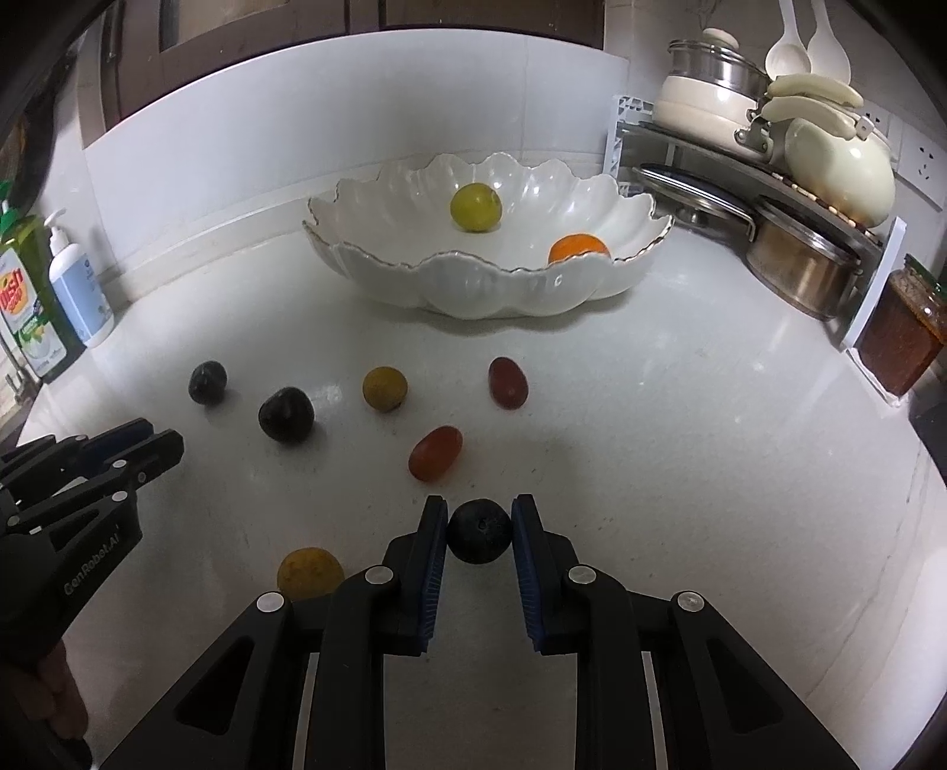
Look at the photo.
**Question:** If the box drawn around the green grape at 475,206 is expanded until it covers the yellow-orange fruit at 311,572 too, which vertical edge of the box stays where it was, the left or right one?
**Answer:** right

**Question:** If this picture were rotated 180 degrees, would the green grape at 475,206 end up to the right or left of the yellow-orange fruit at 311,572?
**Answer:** left

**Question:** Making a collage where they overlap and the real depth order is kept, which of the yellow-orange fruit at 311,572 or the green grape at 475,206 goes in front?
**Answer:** the yellow-orange fruit

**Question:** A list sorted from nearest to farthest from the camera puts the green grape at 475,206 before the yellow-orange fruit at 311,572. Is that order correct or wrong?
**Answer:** wrong

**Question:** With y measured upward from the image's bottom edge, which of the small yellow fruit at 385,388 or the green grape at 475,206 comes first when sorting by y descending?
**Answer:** the green grape

